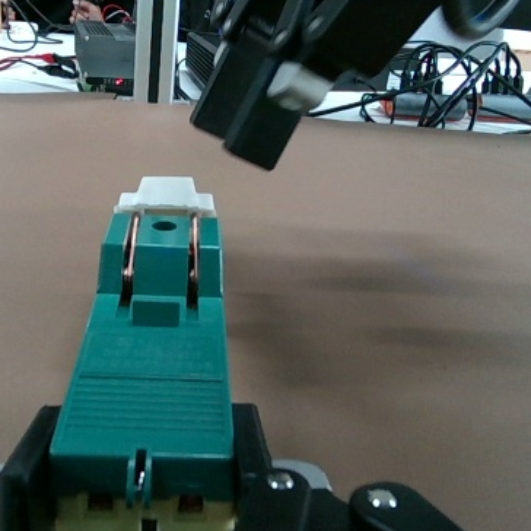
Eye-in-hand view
Tell me the distance between the camera and the narrow dark-green plastic load switch at (150, 369).
150 mm.
You're looking through the wrist camera. How would you move to aim straight at the narrow dark-green plastic load switch at (150, 369)?
Right 2 mm / up 24 mm.
